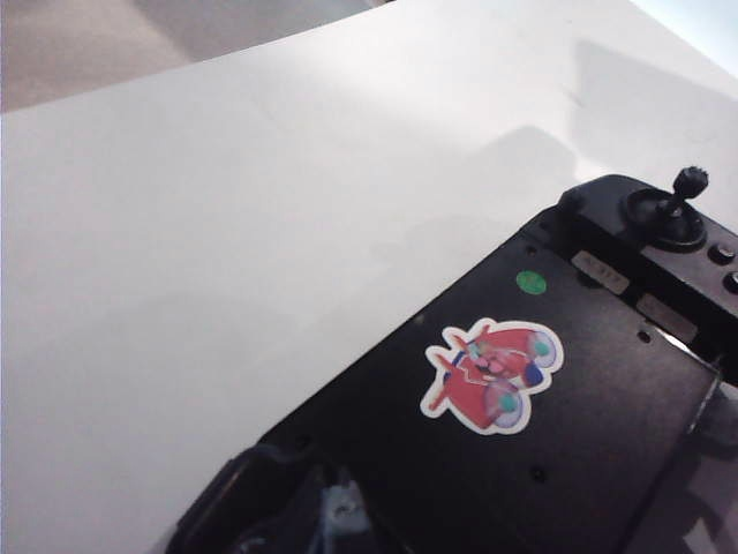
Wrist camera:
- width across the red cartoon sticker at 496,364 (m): 0.03
